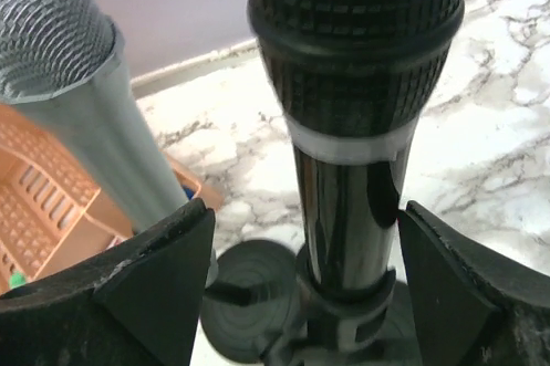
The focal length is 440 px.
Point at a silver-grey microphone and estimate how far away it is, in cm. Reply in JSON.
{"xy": [43, 49], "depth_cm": 13.6}
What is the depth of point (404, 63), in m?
0.087
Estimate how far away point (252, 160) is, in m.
0.472
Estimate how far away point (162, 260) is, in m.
0.102
